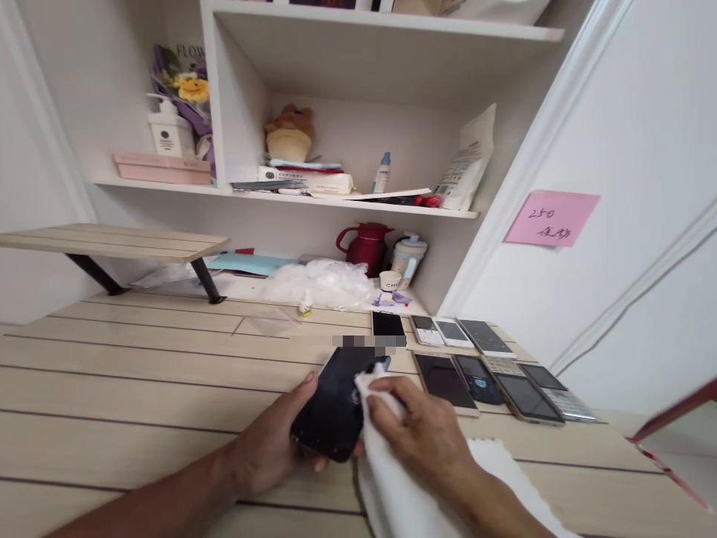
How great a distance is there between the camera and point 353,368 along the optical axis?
11.88 inches

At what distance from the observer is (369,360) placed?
1.026 ft

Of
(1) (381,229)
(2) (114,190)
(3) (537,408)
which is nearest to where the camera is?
(3) (537,408)

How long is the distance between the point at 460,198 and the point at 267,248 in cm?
70.9

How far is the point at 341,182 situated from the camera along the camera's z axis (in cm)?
65.6

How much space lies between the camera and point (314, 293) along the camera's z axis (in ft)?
2.102

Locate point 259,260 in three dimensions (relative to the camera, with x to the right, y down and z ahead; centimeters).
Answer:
(-37.0, -4.0, 84.6)

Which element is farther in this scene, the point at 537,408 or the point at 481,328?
the point at 481,328

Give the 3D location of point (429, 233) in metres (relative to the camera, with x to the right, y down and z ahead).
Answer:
(0.232, -0.155, 0.817)

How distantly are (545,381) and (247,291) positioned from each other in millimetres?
705

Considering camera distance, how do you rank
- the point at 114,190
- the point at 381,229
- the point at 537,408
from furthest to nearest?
the point at 381,229 > the point at 114,190 > the point at 537,408

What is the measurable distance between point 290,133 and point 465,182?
47.3 cm

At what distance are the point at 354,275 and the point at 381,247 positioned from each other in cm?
19.2

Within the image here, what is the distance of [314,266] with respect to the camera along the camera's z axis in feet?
2.438

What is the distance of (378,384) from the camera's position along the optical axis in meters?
0.283

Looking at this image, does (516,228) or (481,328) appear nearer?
(516,228)

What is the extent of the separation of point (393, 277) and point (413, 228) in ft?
0.936

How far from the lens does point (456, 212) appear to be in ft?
1.789

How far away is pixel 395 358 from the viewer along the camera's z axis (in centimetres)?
46.0

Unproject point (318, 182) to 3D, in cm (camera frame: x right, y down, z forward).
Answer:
(-11.4, -32.3, 64.5)

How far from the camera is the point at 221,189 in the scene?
1.539 feet

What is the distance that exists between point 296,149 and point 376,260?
0.501 m

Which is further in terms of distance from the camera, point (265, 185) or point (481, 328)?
point (481, 328)
